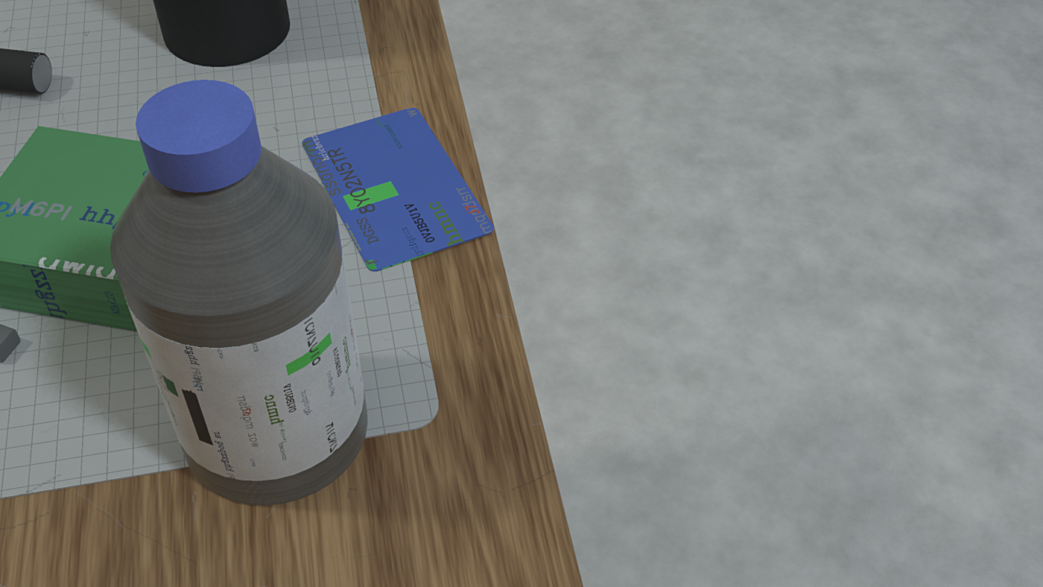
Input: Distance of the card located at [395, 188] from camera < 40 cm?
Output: No
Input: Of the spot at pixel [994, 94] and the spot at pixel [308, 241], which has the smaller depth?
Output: spot at pixel [308, 241]
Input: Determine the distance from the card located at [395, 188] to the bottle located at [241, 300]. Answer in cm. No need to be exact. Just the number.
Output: 18
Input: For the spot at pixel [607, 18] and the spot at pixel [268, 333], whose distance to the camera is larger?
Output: spot at pixel [607, 18]
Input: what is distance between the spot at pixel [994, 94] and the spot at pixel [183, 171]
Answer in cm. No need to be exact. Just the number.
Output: 156
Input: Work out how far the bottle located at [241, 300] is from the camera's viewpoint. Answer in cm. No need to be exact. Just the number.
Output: 31
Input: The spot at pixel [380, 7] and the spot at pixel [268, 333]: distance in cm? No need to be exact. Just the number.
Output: 29
